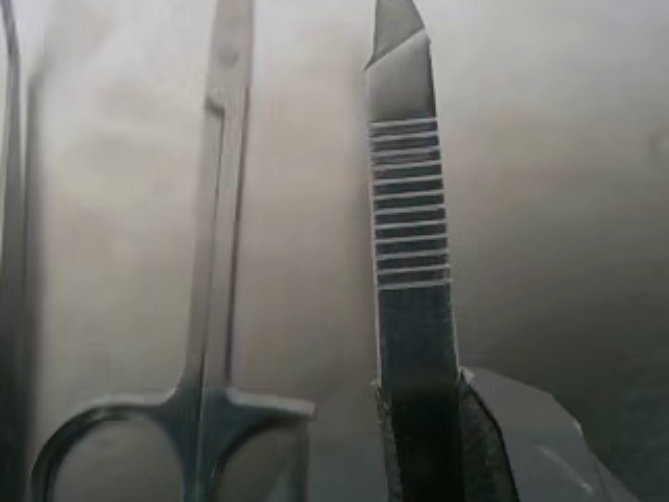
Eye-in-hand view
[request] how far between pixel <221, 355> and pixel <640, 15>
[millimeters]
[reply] 108 millimeters
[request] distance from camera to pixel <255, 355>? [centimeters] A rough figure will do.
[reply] 13 centimeters
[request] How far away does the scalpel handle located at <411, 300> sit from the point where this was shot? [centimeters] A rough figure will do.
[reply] 10 centimeters
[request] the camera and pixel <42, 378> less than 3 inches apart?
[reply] No
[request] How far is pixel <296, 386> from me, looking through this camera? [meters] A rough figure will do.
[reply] 0.13 meters
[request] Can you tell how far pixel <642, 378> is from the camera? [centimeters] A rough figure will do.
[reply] 13 centimeters
